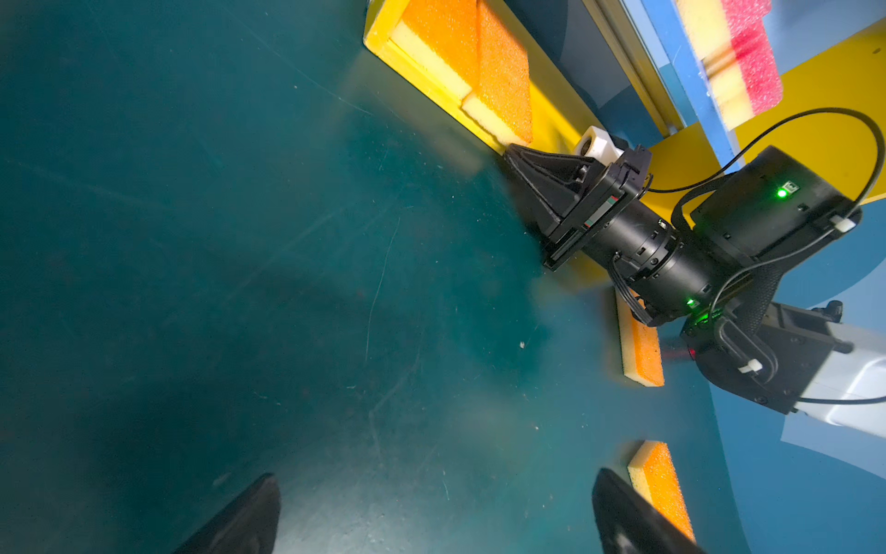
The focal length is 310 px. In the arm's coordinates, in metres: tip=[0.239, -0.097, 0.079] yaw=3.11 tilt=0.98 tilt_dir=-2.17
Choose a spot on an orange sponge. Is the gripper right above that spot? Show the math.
Orange sponge: at (650, 468)
Where the gripper would land: (340, 458)
Offset right in the picture ≈ 0.335 m
Offset up in the picture ≈ -0.035 m
Picture right, in the arm's axes = (cos(yaw), sin(yaw)) = (cos(3.11), sin(3.11)) = (-1.000, 0.032)
Picture up, in the arm's axes = (-sin(yaw), cos(yaw)) = (-0.032, -1.000)
Move = offset right × picture right + offset up × picture up = 0.335 × (-1.000, 0.032) + (-0.035) × (-0.032, -1.000) = (-0.334, 0.046) m
Goal = tip + move = (0.239, -0.097) + (-0.334, 0.046) = (-0.095, -0.051) m
Distance to move = √((-0.334)² + 0.046²) = 0.337 m
Lined up (within 0.02 m)? 0.337 ≥ 0.02, so no
